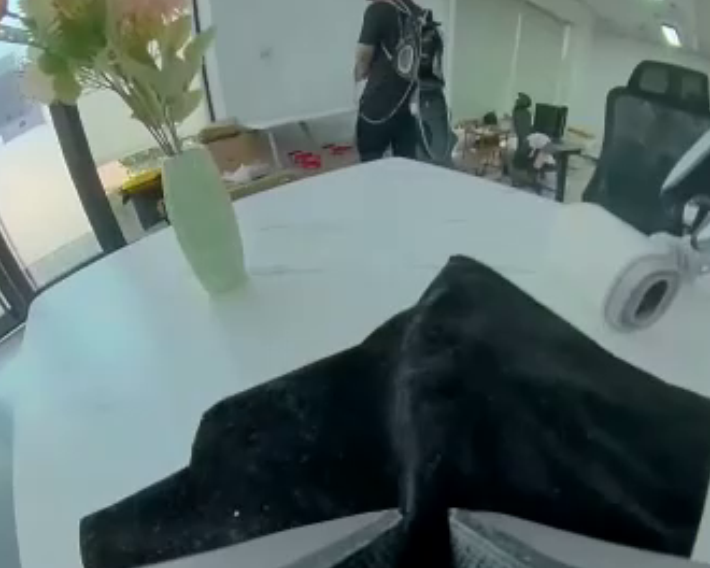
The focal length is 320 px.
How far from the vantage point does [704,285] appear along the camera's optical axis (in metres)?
0.255

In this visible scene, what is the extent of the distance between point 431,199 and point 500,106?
4455 millimetres

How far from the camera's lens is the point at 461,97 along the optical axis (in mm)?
3520

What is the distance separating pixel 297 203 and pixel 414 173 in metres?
0.229

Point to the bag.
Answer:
(476, 407)

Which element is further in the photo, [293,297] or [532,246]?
[532,246]

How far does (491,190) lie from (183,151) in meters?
0.438

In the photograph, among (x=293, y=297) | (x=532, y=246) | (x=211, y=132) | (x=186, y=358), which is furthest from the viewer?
(x=211, y=132)

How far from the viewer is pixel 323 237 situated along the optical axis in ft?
1.290

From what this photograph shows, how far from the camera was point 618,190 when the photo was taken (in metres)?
1.109

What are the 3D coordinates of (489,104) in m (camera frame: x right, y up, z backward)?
(1.586, 2.371, -3.796)

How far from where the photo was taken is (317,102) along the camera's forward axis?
8.628 feet

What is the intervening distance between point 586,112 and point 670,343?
5.532 meters

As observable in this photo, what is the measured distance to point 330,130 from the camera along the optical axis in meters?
2.378

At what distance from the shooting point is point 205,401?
0.207 m

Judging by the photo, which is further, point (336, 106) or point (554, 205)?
point (336, 106)

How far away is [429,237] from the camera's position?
37.1cm

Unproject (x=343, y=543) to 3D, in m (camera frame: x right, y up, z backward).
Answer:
(-0.007, -0.070, -0.073)
